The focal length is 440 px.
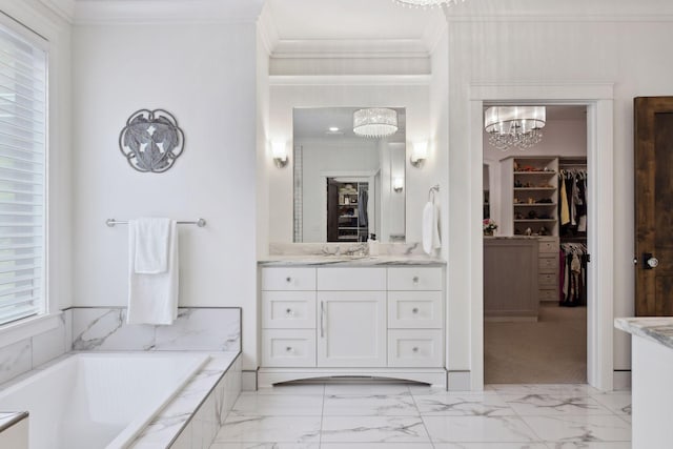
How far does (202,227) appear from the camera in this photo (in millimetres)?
2941

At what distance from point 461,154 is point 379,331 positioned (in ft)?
4.42

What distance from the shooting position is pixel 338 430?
7.86 feet

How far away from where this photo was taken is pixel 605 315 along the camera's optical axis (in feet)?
9.69

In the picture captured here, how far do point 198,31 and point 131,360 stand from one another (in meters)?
2.17

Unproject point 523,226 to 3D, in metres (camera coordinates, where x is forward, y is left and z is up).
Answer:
(6.57, -2.81, -0.03)

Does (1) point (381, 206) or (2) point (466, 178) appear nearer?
(2) point (466, 178)

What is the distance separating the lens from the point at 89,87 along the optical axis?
2930 millimetres

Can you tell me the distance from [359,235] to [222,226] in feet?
3.91

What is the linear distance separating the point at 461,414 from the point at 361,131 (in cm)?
223

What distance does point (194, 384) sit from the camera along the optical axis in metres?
2.29

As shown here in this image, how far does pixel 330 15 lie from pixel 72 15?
5.61 ft

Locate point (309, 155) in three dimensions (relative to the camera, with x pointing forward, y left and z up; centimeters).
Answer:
(364, 22, 58)

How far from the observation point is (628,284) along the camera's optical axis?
2984 millimetres

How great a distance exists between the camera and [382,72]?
137 inches

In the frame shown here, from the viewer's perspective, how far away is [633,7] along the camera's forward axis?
9.60ft

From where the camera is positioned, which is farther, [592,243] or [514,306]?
[514,306]

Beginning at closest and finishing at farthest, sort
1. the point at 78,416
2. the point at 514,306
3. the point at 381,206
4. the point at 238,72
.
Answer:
the point at 78,416 < the point at 238,72 < the point at 381,206 < the point at 514,306

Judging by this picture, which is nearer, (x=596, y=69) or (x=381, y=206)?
(x=596, y=69)

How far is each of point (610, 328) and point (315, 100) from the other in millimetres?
2747

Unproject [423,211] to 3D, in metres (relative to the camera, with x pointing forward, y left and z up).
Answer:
(3.46, -0.69, 0.10)

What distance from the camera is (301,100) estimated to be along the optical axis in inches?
143

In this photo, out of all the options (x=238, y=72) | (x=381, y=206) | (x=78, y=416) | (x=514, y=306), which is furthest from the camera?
(x=514, y=306)
